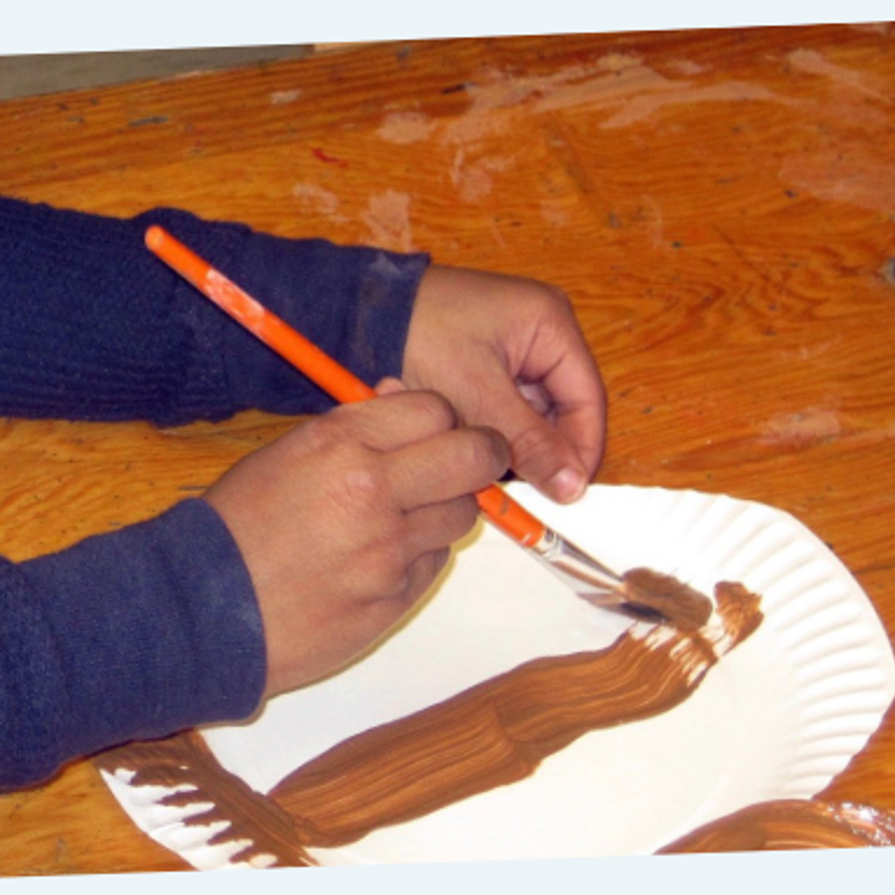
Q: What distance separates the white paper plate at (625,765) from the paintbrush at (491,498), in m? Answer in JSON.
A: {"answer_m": 0.078}
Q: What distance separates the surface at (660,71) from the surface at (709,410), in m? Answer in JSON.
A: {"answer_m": 0.126}
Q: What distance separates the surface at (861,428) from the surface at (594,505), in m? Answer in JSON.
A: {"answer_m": 0.080}
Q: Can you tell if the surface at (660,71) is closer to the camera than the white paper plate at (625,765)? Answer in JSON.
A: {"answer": false}
